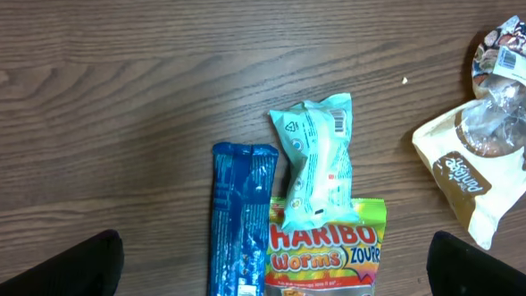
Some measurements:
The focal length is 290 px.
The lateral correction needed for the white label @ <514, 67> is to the right.
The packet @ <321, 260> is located 19 centimetres from the end effector's fingertips.
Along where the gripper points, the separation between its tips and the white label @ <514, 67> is 23 centimetres.
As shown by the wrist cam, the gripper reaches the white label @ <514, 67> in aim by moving up.
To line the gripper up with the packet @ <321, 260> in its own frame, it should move 5 centimetres right and 14 centimetres down.
